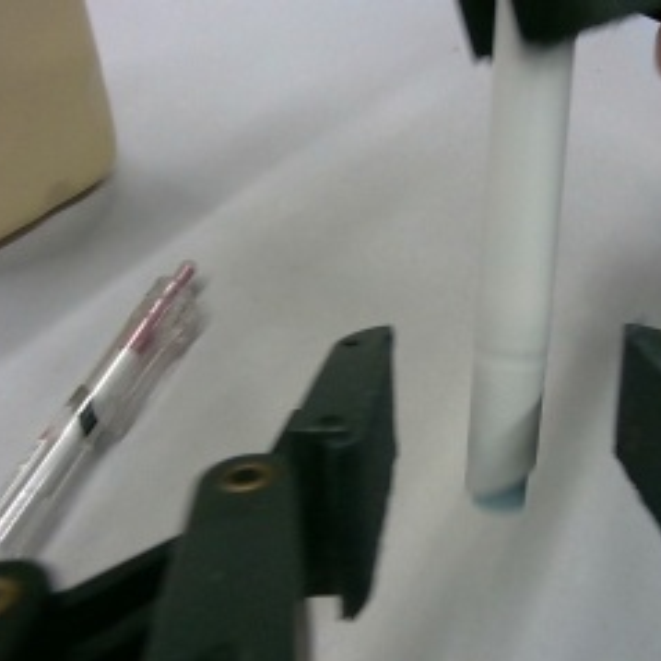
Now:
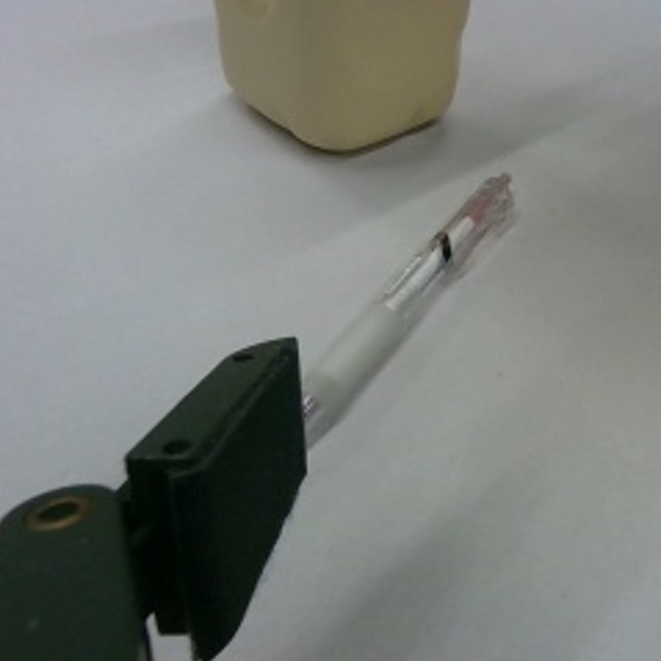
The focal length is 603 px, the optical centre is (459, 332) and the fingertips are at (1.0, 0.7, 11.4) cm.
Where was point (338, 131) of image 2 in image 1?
out of view
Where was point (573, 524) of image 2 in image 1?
out of view
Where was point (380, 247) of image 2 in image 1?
[4, 413]
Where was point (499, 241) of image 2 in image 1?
[181, 363]
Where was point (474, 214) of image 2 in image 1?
[135, 342]
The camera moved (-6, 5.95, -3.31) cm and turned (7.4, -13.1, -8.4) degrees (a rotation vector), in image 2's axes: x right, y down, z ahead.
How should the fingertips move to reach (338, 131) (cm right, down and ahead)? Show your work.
Same point in image 1: out of view, so can't triangulate
Estimated depth ≈ 23.7 cm
Right of the camera = (x - centre x) * depth / focal length = (338 - 459) * 23.7 / 603 = -4.8 cm
Down from the camera = (y - centre y) * depth / focal length = (131 - 332) * 23.7 / 603 = -7.9 cm
Offset = (right, down, depth) - fingertips = (-4.8, -7.9, 23.7) - (1.0, 0.7, 11.4) = (-5.8, -8.6, 12.3) cm
Is that point where the fingertips would close? no
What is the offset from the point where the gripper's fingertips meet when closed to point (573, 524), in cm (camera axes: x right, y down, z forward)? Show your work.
Same point in image 1: out of view, so can't triangulate
Estimated depth ≈ 15.5 cm
Right of the camera = (x - centre x) * depth / focal length = (573 - 459) * 15.5 / 603 = 2.9 cm
Down from the camera = (y - centre y) * depth / focal length = (524 - 332) * 15.5 / 603 = 4.9 cm
Offset = (right, down, depth) - fingertips = (2.9, 4.9, 15.5) - (1.0, 0.7, 11.4) = (1.9, 4.2, 4.1) cm
Is that point where the fingertips would close? no
